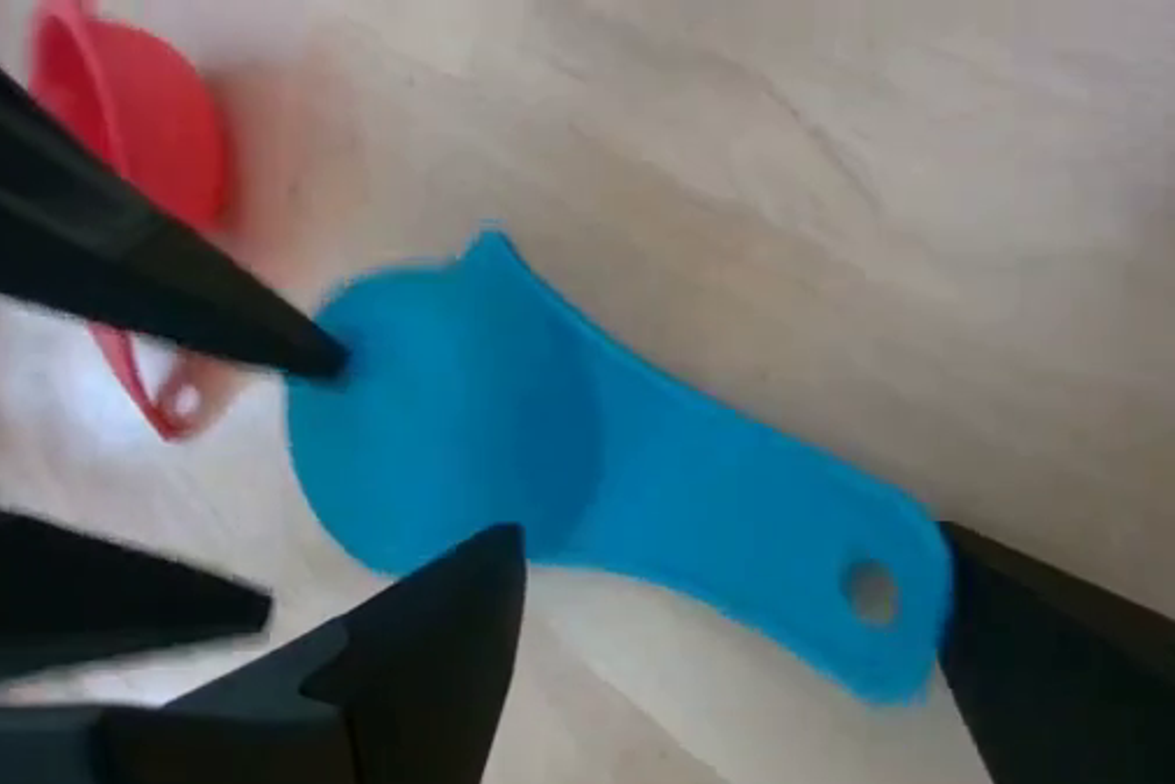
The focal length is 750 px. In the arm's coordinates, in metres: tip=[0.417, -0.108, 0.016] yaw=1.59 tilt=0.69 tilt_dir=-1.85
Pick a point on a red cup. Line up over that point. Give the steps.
Red cup: at (117, 84)
Where the gripper would land: (768, 526)
Error right in the image ≈ -0.155 m
Error up in the image ≈ 0.086 m
Image right, in the arm's axes = (cos(yaw), sin(yaw)) = (cos(1.59), sin(1.59)) = (-0.019, 1.000)
Image up, in the arm's axes = (-sin(yaw), cos(yaw)) = (-1.000, -0.019)
Move = error right × image right + error up × image up = -0.155 × (-0.019, 1.000) + 0.086 × (-1.000, -0.019) = (-0.083, -0.157) m
Target = tip + move = (0.417, -0.108) + (-0.083, -0.157) = (0.334, -0.265) m
Length of the move = √((-0.083)² + (-0.157)²) = 0.178 m
Lined up before moving (within 0.02 m)? 0.178 ≥ 0.02, so no
